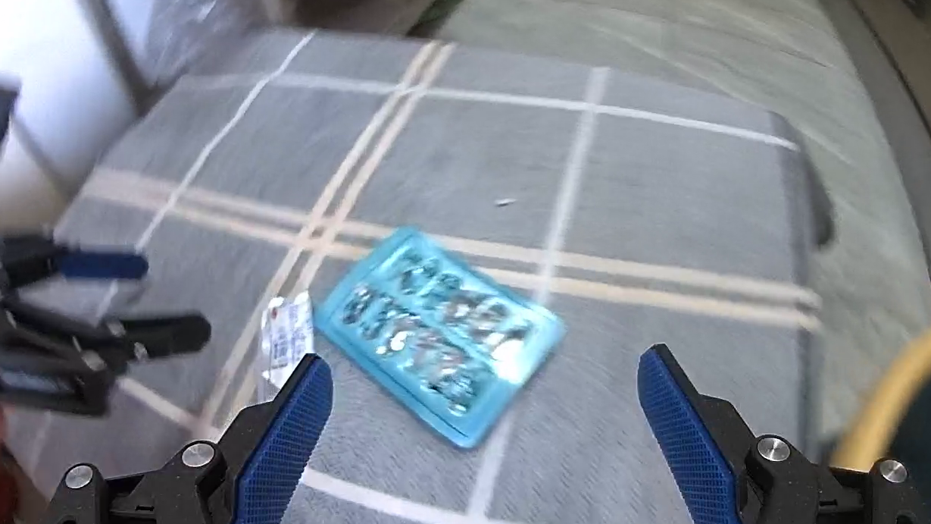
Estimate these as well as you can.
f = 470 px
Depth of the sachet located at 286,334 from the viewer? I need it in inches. 7.8 inches
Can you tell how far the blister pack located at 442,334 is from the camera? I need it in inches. 7.6 inches
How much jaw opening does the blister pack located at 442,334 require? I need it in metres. 0.067 metres
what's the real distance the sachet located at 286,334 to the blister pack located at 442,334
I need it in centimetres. 7.4 centimetres
